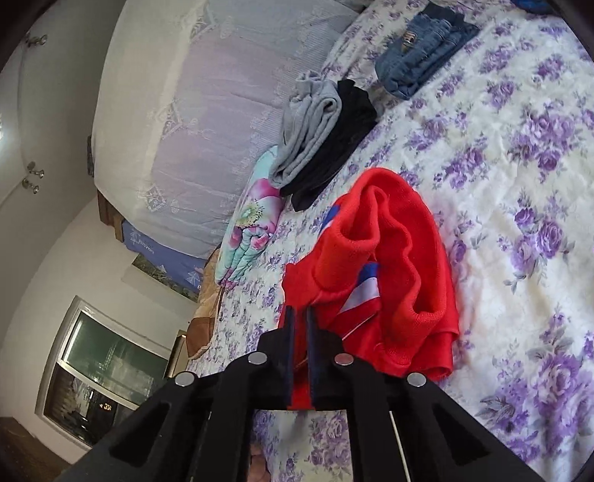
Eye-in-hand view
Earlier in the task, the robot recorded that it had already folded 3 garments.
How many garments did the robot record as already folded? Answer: The robot recorded 3 garments as already folded.
Tell me the distance from the viewpoint to the point at (405, 237). (Unit: meters) Answer: 0.117 m.
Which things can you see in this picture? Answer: I can see a black gripper, red fabric, folded grey, black and denim items, a floral sheet, a window and a wall.
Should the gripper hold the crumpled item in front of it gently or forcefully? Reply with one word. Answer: Gently
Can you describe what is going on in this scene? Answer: A black gripper is reaching toward a crumpled red piece of fabric on a bed with a purple floral sheet. Other folded fabric items lie further back on the bed. The camera view is tilted, with a pale wall and a window off to the left.
Let me know the depth of the surface at (137, 96). (Unit: meters) Answer: 0.727 m.
